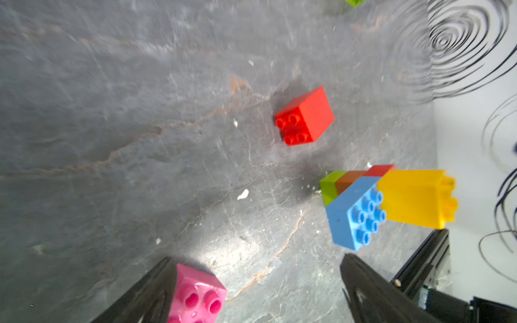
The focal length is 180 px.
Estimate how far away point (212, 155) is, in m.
0.133
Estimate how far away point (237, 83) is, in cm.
14.6
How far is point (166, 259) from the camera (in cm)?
8.7
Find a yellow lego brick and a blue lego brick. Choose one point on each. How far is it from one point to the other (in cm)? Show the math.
Yellow lego brick: at (419, 202), depth ≈ 13.5 cm
Blue lego brick: at (356, 216), depth ≈ 13.0 cm
Gap in the image plane ≈ 5.0 cm
Depth gap = 13.5 − 13.0 = 0.5 cm
Total distance = √(gap in the image plane² + depth gap²) = √(5.0² + 0.5²) = 5.0 cm
